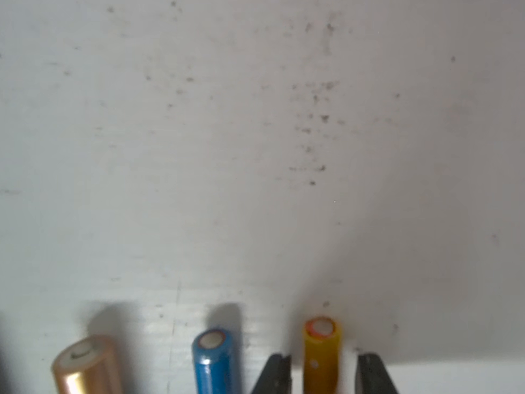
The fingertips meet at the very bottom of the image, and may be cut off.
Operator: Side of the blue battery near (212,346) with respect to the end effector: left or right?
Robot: Left.
